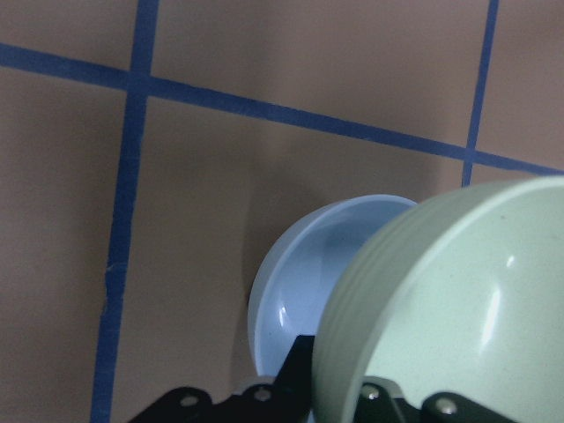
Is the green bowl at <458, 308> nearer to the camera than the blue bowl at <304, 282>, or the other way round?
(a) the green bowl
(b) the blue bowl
a
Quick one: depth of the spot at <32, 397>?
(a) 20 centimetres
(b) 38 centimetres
a
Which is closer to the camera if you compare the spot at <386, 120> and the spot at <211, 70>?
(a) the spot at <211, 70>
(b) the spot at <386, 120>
a
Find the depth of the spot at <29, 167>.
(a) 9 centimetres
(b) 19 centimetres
b
